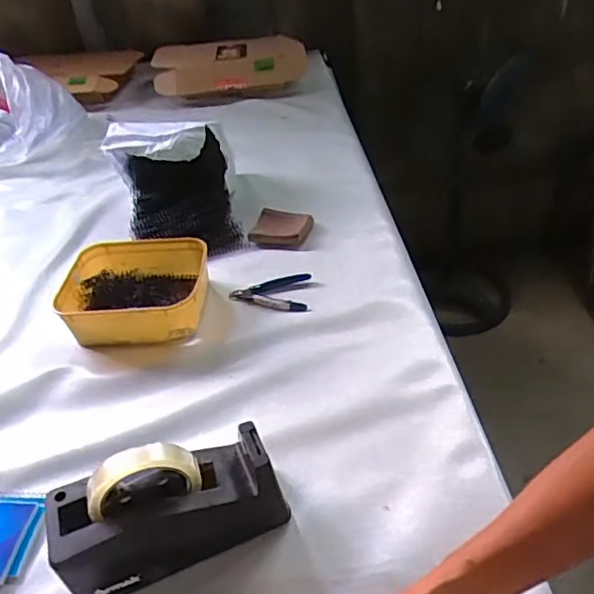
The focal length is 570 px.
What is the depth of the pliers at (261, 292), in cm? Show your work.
Edge pixels: (229, 296), (311, 276)
Real size across the view ≈ 12.3 cm
Size in pixels = sqrt((311 - 229)^2 + (296 - 276)^2) = 84 px
Distance = focal length * real size / size in pixels = 570 * 12.3 / 84 = 83.5 cm
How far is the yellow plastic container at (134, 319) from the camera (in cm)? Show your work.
Edge pixels: (57, 292), (207, 292)
Real size across the view ≈ 21.3 cm
Size in pixels = 207 - 57 = 150 px
Distance = focal length * real size / size in pixels = 570 * 21.3 / 150 = 80.9 cm
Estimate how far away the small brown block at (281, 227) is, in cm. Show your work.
Edge pixels: (255, 224), (310, 232)
Real size across the view ≈ 9.2 cm
Size in pixels = sqrt((310 - 255)^2 + (232 - 224)^2) = 56 px
Distance = focal length * real size / size in pixels = 570 * 9.2 / 56 = 93.6 cm
